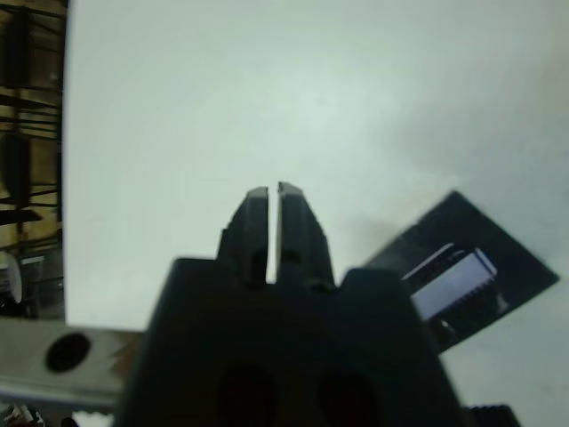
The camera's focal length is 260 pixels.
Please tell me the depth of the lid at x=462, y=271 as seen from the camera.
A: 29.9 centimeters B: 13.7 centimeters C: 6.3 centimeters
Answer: B: 13.7 centimeters
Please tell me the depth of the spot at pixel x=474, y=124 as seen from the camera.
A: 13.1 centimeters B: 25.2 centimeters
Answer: A: 13.1 centimeters
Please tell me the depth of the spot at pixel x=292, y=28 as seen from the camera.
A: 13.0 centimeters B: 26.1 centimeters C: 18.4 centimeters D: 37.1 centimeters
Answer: C: 18.4 centimeters
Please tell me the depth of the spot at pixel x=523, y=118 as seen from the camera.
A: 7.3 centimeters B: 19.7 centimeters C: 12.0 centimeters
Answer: C: 12.0 centimeters
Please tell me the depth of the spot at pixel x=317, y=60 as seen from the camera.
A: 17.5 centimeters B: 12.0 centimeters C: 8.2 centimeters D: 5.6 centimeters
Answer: A: 17.5 centimeters
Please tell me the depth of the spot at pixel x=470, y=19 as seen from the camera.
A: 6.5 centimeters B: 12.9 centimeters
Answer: B: 12.9 centimeters
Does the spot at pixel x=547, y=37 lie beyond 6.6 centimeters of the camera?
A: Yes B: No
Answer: A: Yes
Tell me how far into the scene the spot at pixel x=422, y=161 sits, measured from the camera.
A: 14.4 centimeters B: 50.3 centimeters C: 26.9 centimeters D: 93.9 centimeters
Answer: A: 14.4 centimeters
